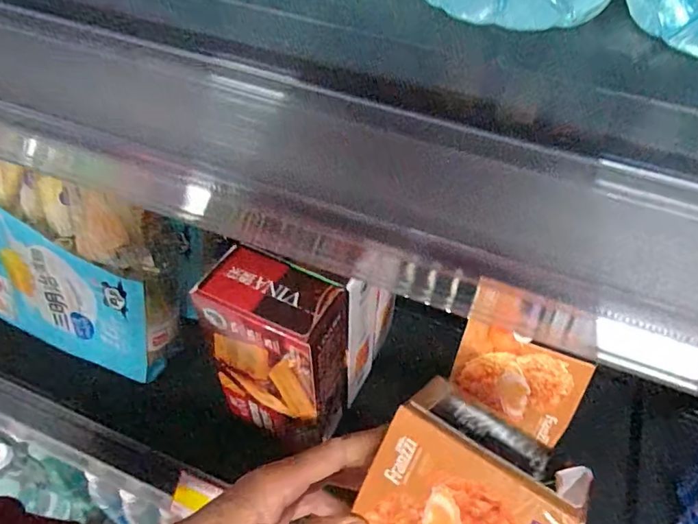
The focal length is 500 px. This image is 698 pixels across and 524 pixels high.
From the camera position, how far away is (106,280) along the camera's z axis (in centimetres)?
43.8

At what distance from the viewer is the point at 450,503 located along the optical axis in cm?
26.3

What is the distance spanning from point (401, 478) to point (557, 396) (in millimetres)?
198

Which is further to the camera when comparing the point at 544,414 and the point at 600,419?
the point at 600,419

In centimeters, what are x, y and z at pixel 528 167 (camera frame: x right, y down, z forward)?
(3.8, -2.0, 10.3)

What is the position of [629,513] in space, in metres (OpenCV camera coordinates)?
(0.261, 0.233, 0.445)

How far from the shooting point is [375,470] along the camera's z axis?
28.5 cm

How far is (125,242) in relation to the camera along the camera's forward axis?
1.383ft

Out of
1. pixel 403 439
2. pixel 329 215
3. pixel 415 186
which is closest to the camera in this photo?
pixel 415 186

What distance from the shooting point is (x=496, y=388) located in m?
0.43

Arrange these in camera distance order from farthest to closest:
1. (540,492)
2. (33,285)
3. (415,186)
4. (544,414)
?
(33,285) → (544,414) → (540,492) → (415,186)

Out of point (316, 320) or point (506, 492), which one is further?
point (316, 320)

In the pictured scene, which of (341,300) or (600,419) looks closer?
(341,300)

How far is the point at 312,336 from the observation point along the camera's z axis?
31.3cm

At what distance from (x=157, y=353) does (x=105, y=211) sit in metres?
0.16

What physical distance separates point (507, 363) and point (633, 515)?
198mm

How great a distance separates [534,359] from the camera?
40.4 centimetres

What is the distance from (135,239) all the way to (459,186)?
1.206 feet

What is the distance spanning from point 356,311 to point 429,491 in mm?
144

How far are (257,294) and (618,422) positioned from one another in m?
0.38

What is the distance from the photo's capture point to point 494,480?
249 mm

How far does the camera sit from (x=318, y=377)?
1.157 feet

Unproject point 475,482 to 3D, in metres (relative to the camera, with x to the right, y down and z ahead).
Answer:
(0.066, 0.114, 0.254)
